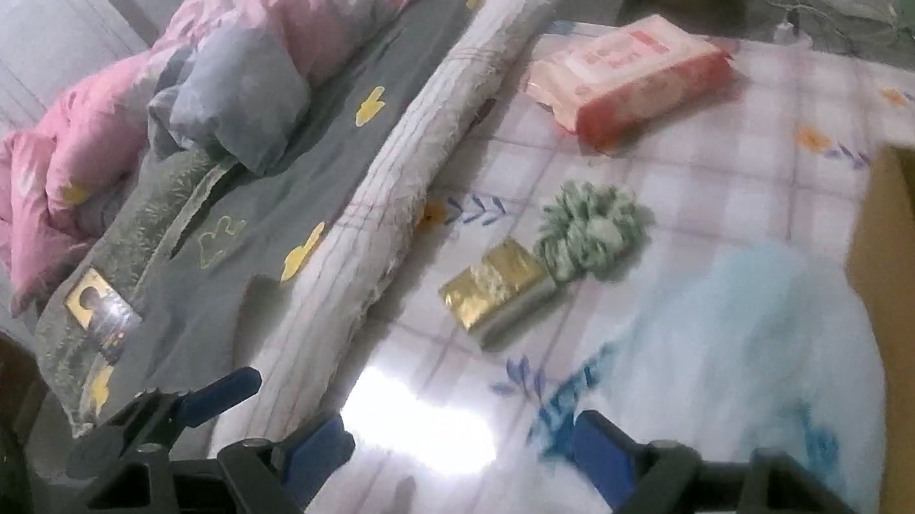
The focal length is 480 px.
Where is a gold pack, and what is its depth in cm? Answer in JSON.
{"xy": [499, 290], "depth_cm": 36.6}
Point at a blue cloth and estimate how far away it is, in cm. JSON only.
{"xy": [741, 352], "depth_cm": 18.8}
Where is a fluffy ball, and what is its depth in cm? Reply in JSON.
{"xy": [593, 229], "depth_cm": 36.1}
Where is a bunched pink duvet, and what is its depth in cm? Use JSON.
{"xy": [94, 138], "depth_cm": 77.0}
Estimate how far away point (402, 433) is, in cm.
34.3
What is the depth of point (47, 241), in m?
0.775
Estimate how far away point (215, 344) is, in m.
0.375
